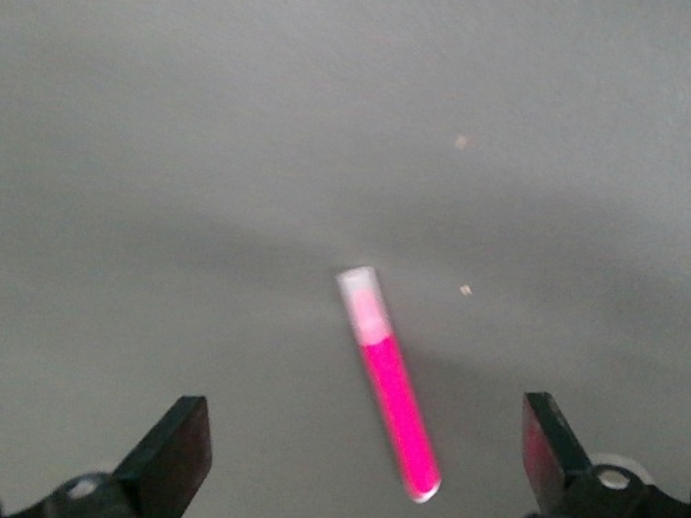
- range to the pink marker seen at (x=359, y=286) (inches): 10.3
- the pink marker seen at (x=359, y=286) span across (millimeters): 18
